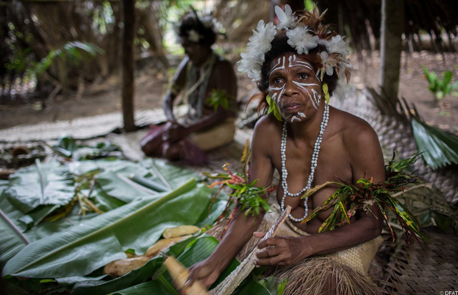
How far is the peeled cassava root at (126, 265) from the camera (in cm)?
189.5
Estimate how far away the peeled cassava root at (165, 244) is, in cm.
206.8
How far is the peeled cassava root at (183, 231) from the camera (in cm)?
216.6
